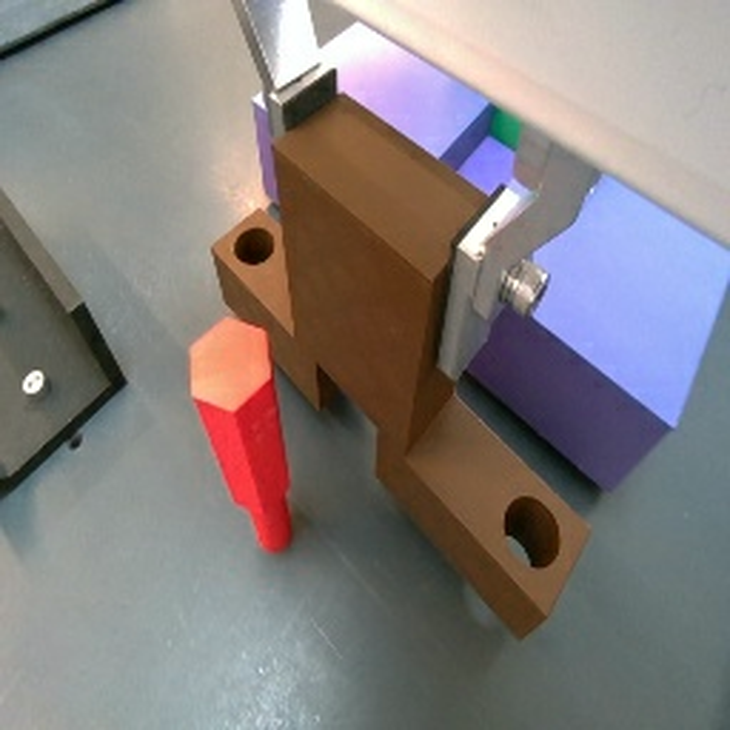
[INFO] the point at [29, 64] range from camera: 343mm
[INFO] closer to camera (the red peg near [249, 432] vs the point at [286, 335]): The red peg near [249, 432]
[INFO] the point at [509, 497] z distance from camera: 161mm
[INFO] the point at [523, 668] observed depth: 177mm
[INFO] distance from the red peg near [249, 432] to the point at [29, 64]: 370mm
[INFO] the point at [571, 61] distance to camera: 65mm
